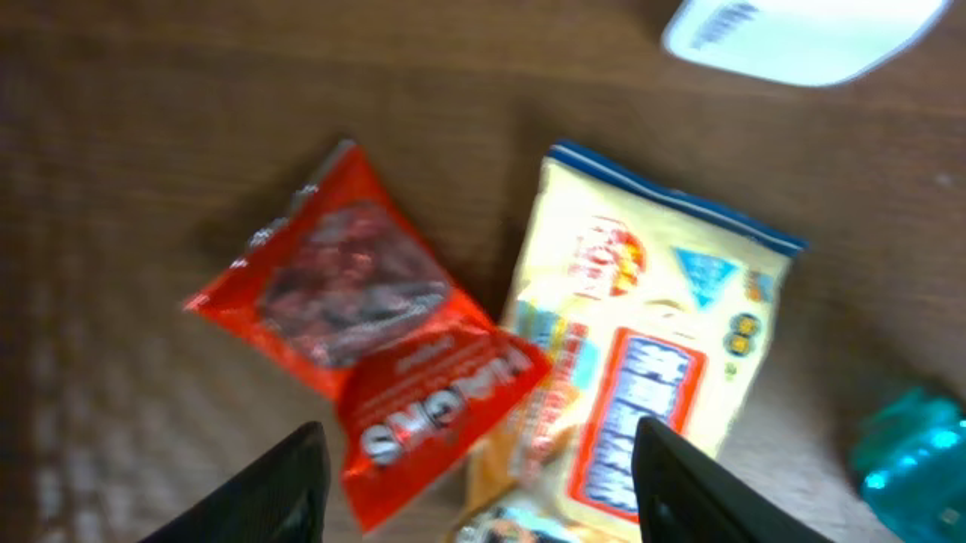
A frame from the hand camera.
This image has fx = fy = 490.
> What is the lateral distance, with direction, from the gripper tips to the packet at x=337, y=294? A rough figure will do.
Roughly 3 in to the left for the packet at x=337, y=294.
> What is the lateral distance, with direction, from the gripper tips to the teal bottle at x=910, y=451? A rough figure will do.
Roughly 9 in to the right for the teal bottle at x=910, y=451.
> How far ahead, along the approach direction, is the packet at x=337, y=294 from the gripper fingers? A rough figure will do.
It's 5 in.
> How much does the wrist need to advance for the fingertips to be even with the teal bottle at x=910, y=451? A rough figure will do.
5 in more.
